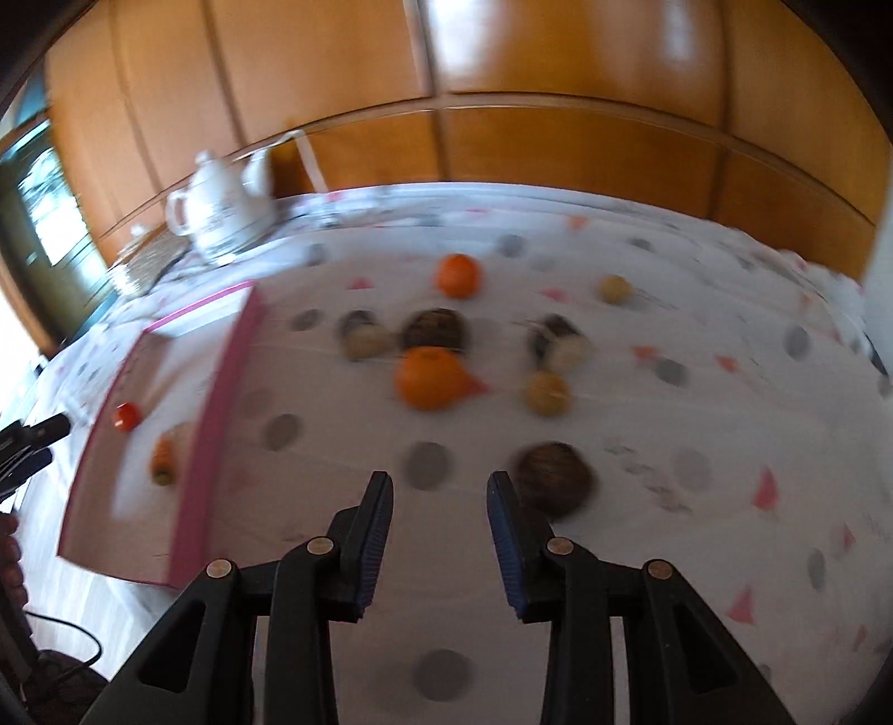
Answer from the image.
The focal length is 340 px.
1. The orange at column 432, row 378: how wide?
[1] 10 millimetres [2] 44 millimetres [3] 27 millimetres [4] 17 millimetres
[2] 44 millimetres
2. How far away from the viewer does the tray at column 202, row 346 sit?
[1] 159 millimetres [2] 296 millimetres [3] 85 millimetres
[2] 296 millimetres
